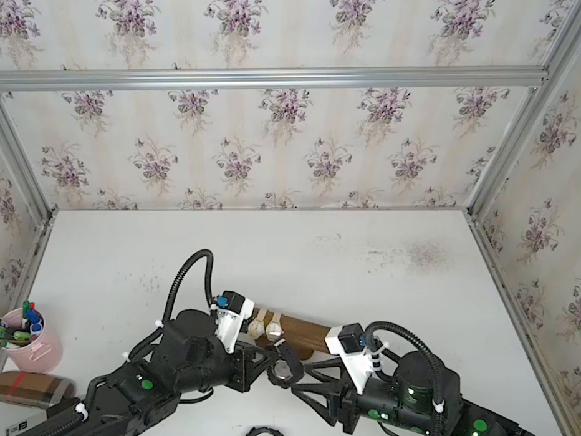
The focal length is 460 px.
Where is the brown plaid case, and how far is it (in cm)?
(28, 388), 86.6 cm
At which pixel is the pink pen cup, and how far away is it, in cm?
(23, 333), 84.2 cm
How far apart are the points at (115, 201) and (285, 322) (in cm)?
60.8
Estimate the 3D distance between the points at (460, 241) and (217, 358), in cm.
78.8
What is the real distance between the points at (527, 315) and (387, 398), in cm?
64.9
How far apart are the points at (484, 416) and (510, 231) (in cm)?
72.1
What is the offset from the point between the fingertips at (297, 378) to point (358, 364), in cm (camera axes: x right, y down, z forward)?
7.5, -4.0, -7.9
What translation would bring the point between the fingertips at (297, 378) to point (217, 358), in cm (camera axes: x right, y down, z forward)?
-12.0, -3.6, -2.6
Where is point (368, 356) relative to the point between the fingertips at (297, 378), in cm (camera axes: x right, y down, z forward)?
8.8, -5.2, -8.4
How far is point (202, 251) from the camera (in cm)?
61.9
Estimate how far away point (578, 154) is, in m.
0.917
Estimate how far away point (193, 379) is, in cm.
64.3
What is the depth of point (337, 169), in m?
1.178
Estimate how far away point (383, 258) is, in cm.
112.1
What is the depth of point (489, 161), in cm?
115.7
